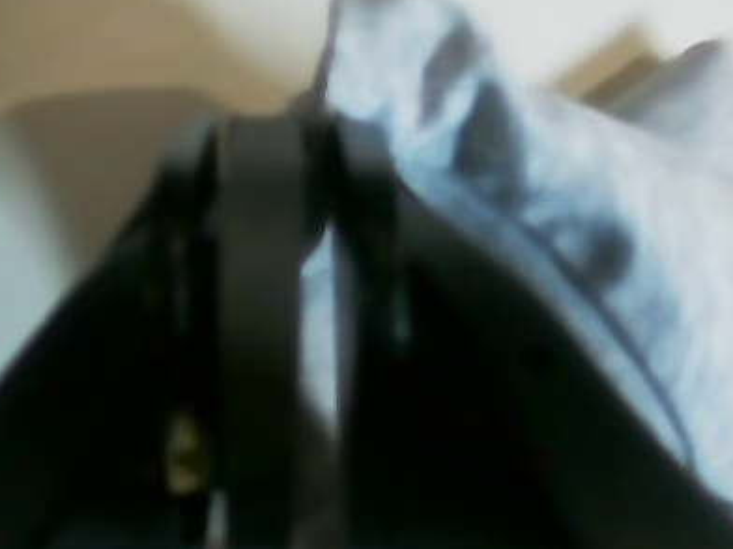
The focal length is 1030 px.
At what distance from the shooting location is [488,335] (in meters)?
0.086

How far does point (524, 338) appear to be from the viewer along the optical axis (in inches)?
3.41

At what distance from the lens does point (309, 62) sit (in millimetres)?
196

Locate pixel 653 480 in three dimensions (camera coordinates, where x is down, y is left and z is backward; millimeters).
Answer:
(15, -20, -73)

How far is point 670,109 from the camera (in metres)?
0.215

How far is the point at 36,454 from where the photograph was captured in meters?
0.072

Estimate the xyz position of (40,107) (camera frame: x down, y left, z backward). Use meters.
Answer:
(-0.030, 0.058, -0.179)

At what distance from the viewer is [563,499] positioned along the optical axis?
0.070 metres

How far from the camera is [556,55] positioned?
8.37 inches

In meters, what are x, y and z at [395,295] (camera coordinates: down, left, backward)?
(0.002, -0.002, -0.093)

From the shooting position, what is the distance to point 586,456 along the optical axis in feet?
0.245

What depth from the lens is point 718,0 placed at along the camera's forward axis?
8.95 inches
